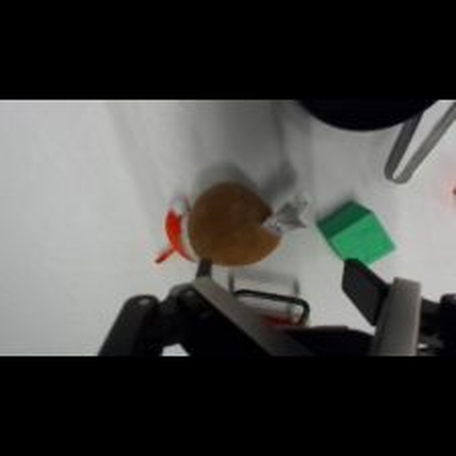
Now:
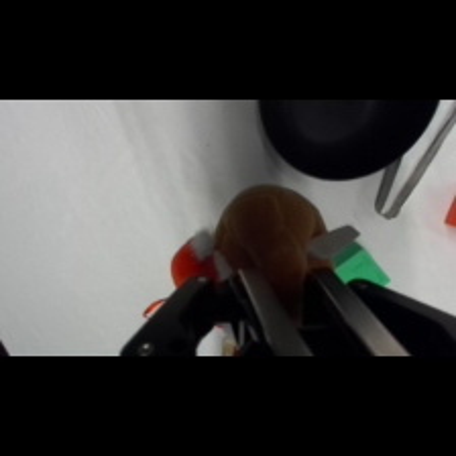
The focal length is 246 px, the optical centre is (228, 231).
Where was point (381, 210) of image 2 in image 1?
[392, 175]
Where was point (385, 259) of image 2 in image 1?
[388, 228]
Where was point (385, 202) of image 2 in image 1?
[398, 166]
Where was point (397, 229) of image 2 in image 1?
[405, 196]
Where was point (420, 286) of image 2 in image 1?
[418, 257]
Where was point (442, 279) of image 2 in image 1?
[441, 252]
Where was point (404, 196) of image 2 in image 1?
[417, 160]
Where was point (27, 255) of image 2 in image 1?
out of view
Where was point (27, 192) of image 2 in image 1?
out of view
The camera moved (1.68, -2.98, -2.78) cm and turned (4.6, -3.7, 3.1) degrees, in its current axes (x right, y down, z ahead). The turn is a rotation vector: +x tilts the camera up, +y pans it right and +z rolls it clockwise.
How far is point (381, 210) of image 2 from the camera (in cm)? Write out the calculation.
In image 1: (392, 175)
Lens distortion: small
Corrected for the turn = (392, 175) rotated by (-4.6, 3.7, -3.1) degrees = (410, 184)
Disparity in x = 410 − 381 = 29 px
Pixels from centre = 410 − 228 = 182 px
Depth = (focal length × move right − pixels from centre × move ahead) ÷ disparity = (246 × 1.68 − 182 × (-2.78)) ÷ 29 = (413.28 − (-505.96)) ÷ 29 = 919.24 ÷ 29 = 31.7 cm
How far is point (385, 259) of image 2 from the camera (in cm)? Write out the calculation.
In image 1: (388, 228)
Lens distortion: small
Corrected for the turn = (388, 228) rotated by (-4.6, 3.7, -3.1) degrees = (412, 239)
Disparity in x = 412 − 385 = 27 px
Pixels from centre = 412 − 228 = 184 px
Depth = (focal length × move right − pixels from centre × move ahead) ÷ disparity = (246 × 1.68 − 184 × (-2.78)) ÷ 27 = (413.28 − (-511.52)) ÷ 27 = 924.8 ÷ 27 = 34.3 cm
